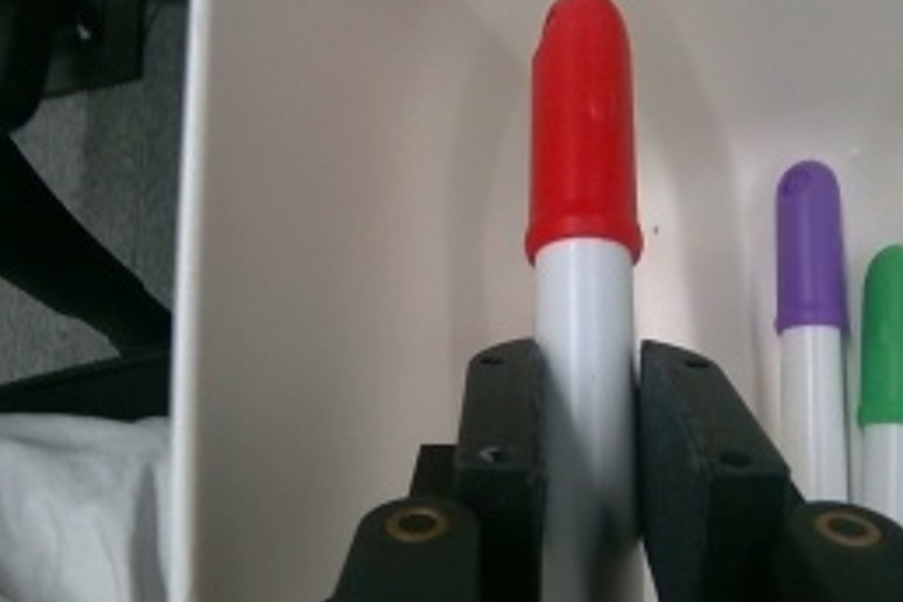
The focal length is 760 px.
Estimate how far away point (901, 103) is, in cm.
19.4
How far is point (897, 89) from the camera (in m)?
0.19
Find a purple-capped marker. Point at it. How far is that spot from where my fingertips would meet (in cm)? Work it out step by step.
Where the fingertips would meet: pixel (570, 391), depth ~ 11.2 cm
Purple-capped marker: pixel (813, 320), depth ~ 18.5 cm
Forward = object depth - fingertip depth = 18.5 - 11.2 = 7.3 cm
Right of the fingertips ~ 6.5 cm
Down from the fingertips ~ -1.3 cm
Total distance = sqrt(forward**2 + right**2 + down**2) = sqrt(7.3**2 + 6.5**2 + (-1.3)**2) = 9.9 cm
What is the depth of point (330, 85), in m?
0.11
